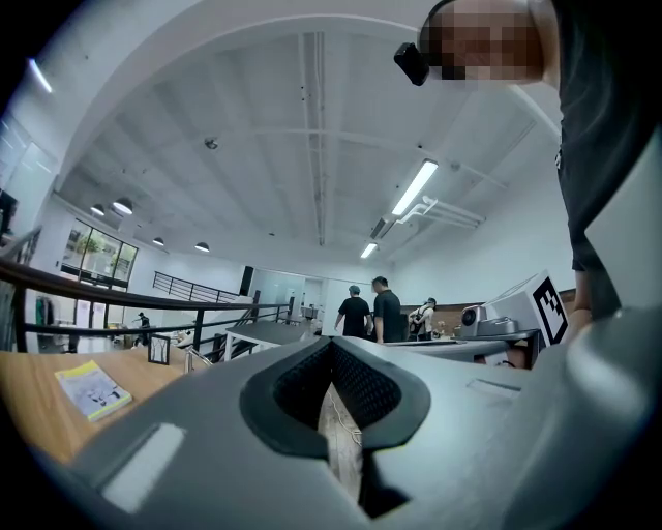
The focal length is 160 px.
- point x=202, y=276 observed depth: 552 cm.
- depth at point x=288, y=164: 271 cm.
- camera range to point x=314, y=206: 374 cm.
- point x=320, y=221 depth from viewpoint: 451 cm.
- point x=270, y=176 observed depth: 308 cm.
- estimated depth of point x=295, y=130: 153 cm.
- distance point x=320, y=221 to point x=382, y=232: 196 cm.
